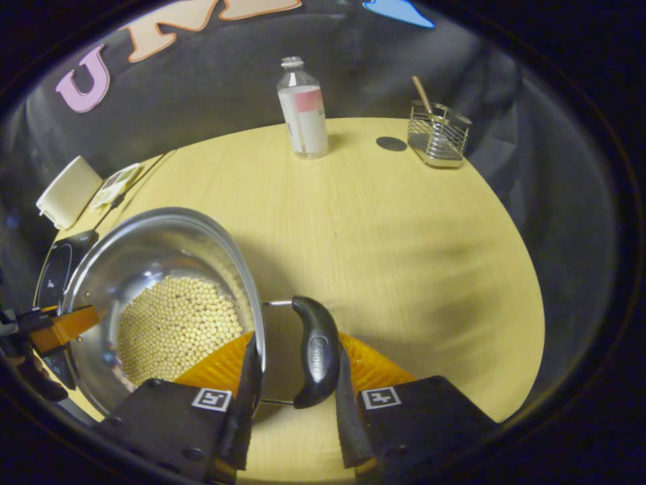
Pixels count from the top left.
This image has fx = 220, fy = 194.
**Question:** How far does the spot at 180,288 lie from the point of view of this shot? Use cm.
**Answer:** 19.6

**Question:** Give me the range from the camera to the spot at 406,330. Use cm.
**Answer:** 17.5

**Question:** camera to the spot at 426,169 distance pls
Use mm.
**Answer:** 298

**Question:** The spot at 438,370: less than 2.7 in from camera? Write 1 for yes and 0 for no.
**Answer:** 0

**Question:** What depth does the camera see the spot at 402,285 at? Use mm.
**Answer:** 200

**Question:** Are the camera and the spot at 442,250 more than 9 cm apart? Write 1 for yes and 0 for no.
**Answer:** 1

